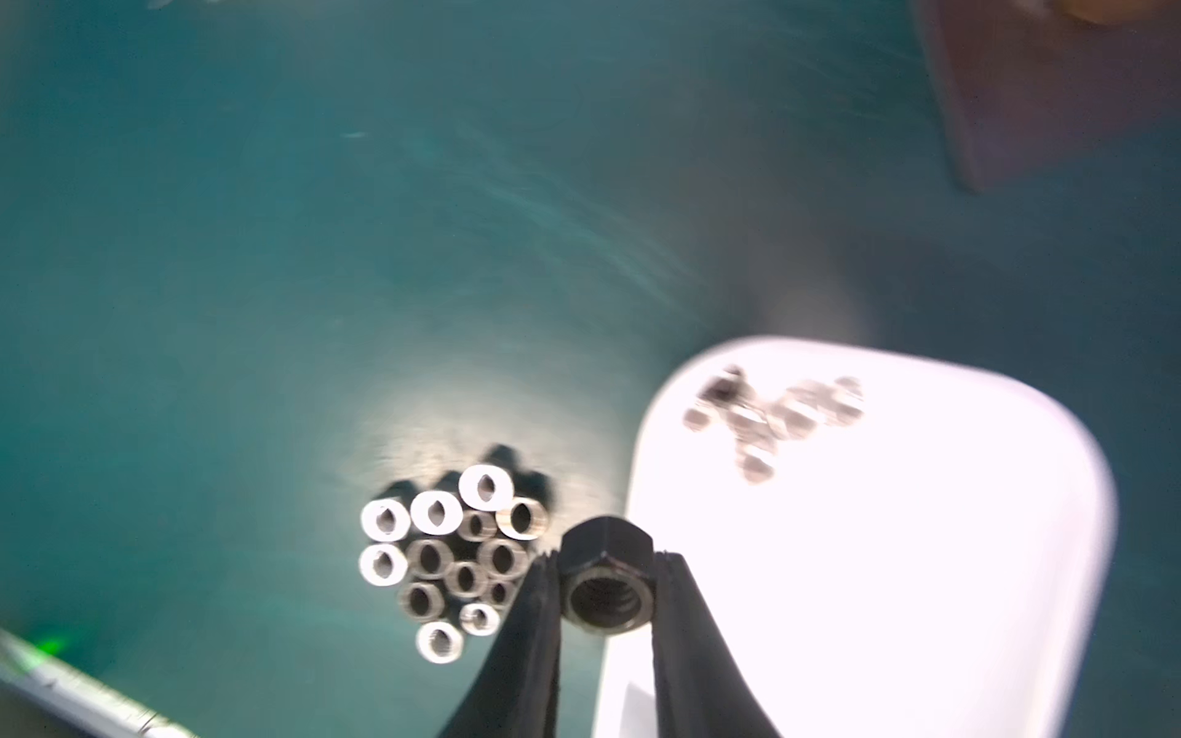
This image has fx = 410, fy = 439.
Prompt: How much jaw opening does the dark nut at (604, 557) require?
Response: Around 1.8 cm, I'd say.

